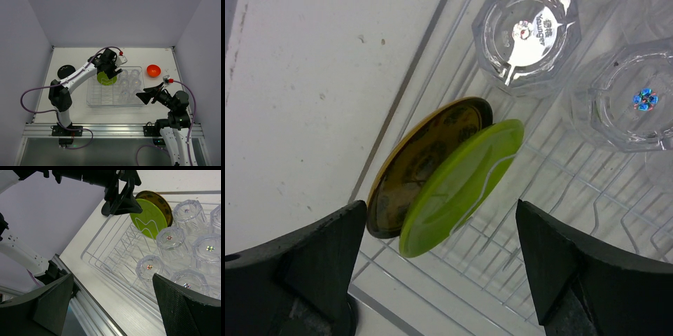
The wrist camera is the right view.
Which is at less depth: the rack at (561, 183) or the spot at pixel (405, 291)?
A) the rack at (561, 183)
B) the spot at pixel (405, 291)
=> A
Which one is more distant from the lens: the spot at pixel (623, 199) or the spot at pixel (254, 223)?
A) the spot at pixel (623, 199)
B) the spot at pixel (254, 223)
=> B
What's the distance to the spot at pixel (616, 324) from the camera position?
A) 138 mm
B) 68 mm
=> B
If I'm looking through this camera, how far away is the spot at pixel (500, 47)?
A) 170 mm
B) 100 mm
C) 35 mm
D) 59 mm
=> A
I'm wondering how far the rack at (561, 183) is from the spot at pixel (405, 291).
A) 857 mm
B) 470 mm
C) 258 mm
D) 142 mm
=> C
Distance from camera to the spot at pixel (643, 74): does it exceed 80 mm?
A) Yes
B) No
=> A
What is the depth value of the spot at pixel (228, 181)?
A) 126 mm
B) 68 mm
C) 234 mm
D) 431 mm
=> D
